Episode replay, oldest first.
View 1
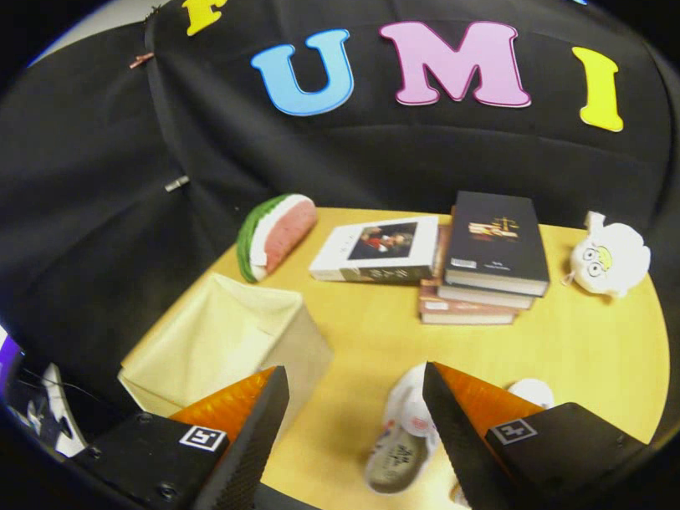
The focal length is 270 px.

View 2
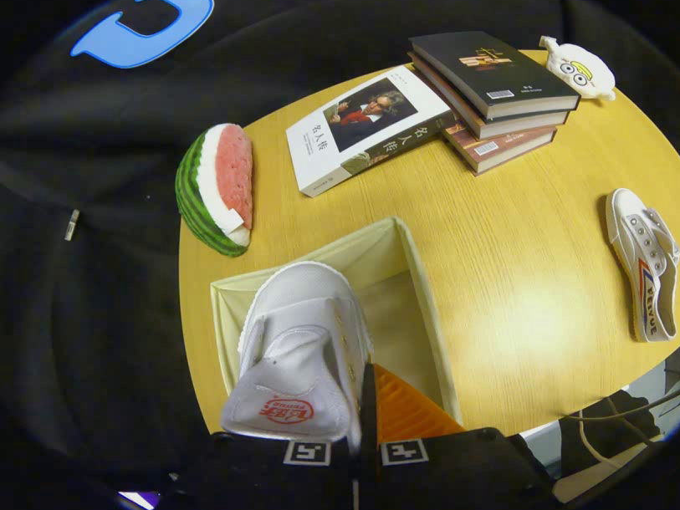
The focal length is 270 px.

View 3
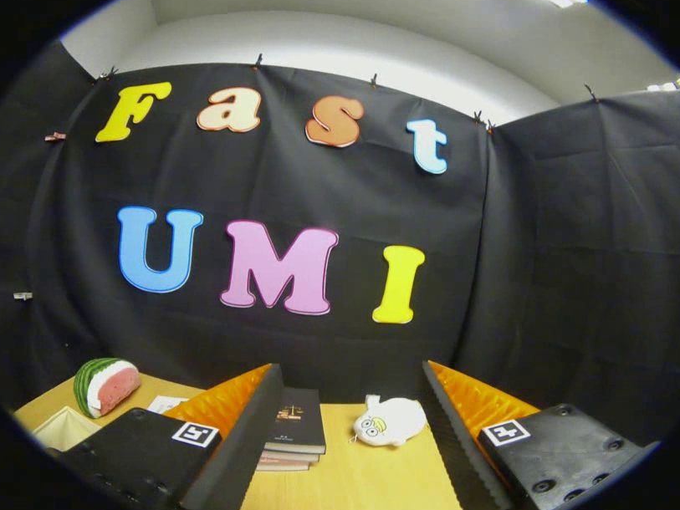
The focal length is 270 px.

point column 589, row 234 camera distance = 566 millimeters
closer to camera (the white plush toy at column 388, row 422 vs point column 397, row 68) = the white plush toy at column 388, row 422
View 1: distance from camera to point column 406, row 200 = 813 millimeters
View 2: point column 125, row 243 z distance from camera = 704 millimeters
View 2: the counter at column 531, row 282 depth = 284 millimeters
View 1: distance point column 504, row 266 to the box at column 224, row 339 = 487 millimeters
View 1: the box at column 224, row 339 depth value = 444 millimeters
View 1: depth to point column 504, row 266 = 348 millimeters
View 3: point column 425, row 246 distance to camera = 922 millimeters
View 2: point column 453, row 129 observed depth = 336 millimeters
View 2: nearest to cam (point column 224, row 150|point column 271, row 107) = point column 224, row 150
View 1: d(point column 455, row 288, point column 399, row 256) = 134 millimeters
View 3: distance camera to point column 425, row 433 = 544 millimeters
